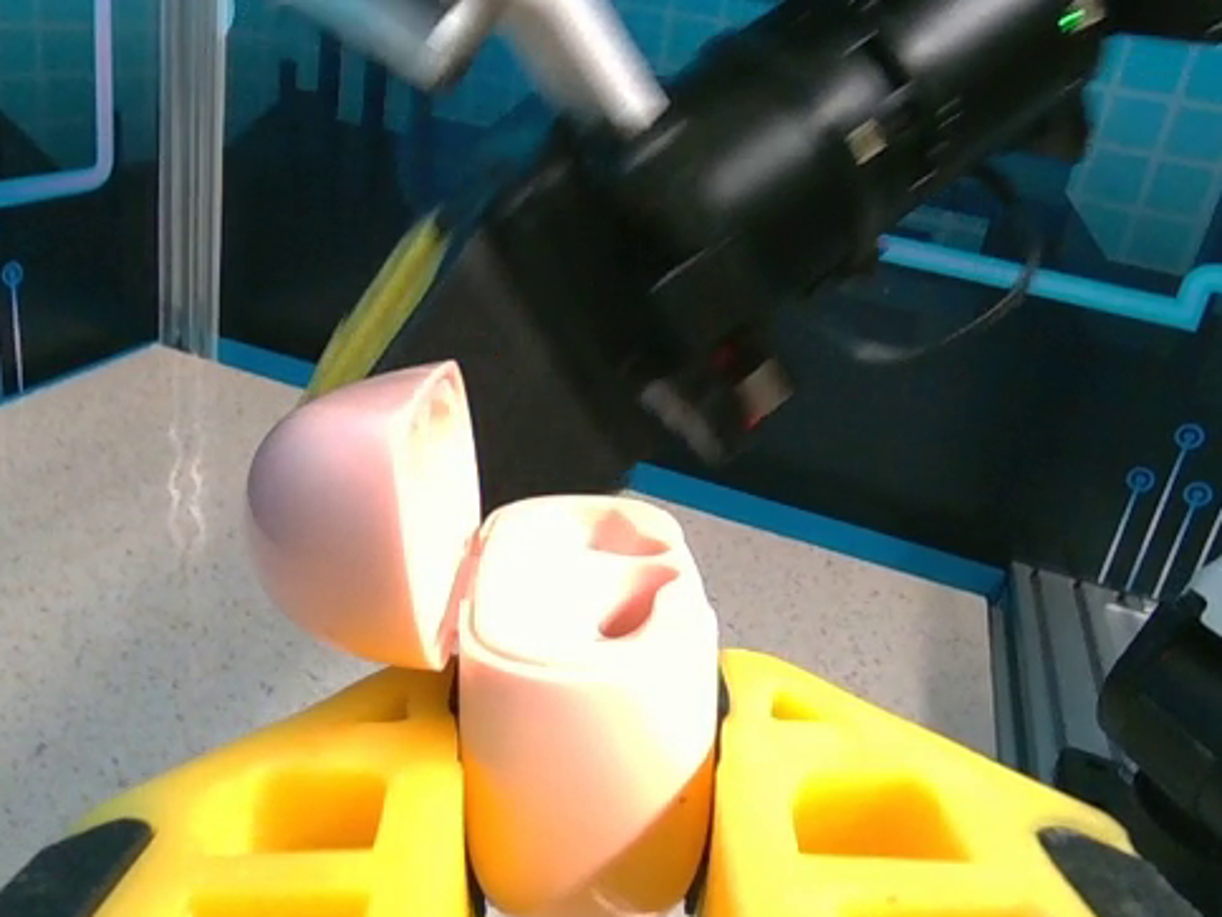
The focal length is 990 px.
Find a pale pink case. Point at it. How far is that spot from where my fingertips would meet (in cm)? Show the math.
Where the fingertips would meet: pixel (588, 718), depth ≈ 9.3 cm
Pale pink case: pixel (571, 612), depth ≈ 7.4 cm
Forward = object depth - fingertip depth = 7.4 - 9.3 = -1.9 cm
Right of the fingertips ≈ -0.2 cm
Down from the fingertips ≈ -1.5 cm
Distance = sqrt(forward^2 + right^2 + down^2) = sqrt((-1.9)^2 + (-0.2)^2 + (-1.5)^2) = 2.4 cm
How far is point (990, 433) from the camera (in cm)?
70.3
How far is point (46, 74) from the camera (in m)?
0.718
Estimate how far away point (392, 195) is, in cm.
81.7
